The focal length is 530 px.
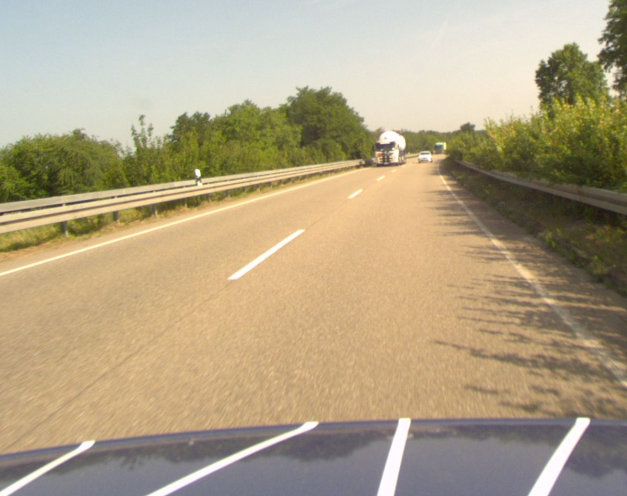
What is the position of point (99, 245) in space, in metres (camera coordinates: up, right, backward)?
(0.14, -4.27, -11.84)

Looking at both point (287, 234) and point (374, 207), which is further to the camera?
point (374, 207)

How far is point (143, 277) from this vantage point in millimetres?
8287

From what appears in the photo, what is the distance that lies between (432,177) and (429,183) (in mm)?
5198

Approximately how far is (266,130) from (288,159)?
26876 mm

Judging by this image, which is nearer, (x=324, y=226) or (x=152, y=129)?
(x=324, y=226)

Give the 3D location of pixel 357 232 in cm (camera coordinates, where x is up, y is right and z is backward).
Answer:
(33, 93, -1114)

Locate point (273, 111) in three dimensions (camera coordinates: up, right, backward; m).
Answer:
(17.44, -5.11, -67.38)

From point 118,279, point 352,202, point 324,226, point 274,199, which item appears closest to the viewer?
point 118,279

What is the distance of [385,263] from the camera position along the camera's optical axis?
8.11 meters

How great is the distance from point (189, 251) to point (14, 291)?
9.45ft

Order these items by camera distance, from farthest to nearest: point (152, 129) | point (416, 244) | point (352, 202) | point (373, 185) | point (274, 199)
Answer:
1. point (373, 185)
2. point (152, 129)
3. point (274, 199)
4. point (352, 202)
5. point (416, 244)

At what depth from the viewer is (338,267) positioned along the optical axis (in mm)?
7972

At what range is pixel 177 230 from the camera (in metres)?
13.4

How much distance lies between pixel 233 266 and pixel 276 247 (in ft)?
5.00

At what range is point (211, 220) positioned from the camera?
49.2 feet

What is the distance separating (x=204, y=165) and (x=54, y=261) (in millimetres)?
13709

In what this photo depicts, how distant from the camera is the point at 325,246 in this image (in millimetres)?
9713

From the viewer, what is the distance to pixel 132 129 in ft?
73.9

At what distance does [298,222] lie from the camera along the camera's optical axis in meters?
13.5

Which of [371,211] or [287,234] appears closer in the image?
[287,234]

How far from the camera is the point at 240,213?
1661cm

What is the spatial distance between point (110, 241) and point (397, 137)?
49.9 m
